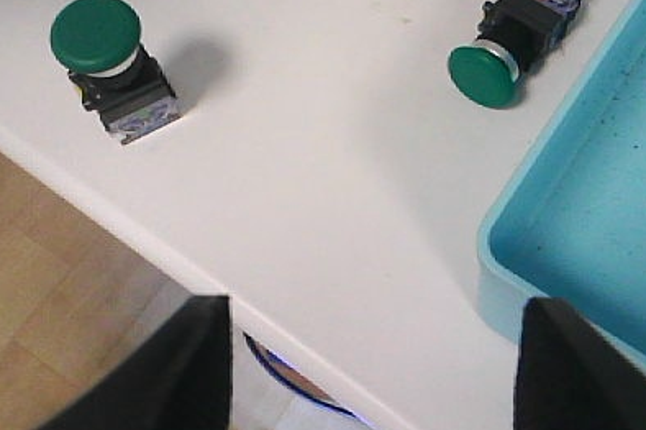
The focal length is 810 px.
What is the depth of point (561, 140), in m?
0.33
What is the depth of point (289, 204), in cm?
39.3
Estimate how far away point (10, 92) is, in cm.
41.8
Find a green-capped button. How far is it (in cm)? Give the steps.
Position in the image: (94, 35)
Endpoints: (54, 54), (135, 13)
Size in pixels = sqrt((135 - 54)^2 + (54 - 13)^2) = 91 px
Physical size: about 3.7 cm
Distance = focal length * physical size / size in pixels = 810 * 3.7 / 91 = 32.9 cm
